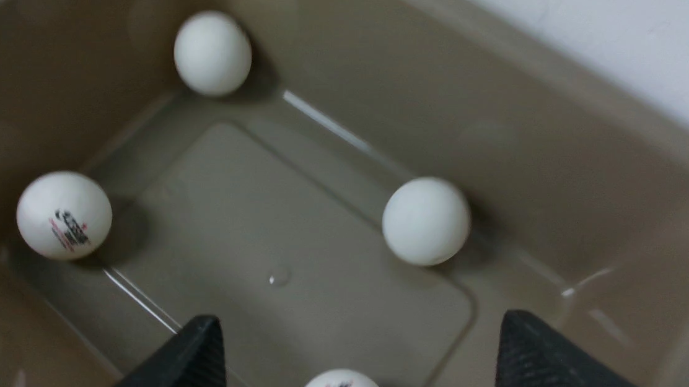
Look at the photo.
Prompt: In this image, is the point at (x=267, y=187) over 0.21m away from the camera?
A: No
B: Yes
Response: B

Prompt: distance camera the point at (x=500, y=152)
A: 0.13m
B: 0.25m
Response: B

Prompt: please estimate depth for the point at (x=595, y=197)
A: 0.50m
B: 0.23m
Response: B

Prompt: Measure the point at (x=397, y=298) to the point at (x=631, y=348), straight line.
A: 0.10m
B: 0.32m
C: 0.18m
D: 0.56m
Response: A

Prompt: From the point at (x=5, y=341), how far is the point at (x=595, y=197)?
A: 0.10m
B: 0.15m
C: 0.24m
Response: C

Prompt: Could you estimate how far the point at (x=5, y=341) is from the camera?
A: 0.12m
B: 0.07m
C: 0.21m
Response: C

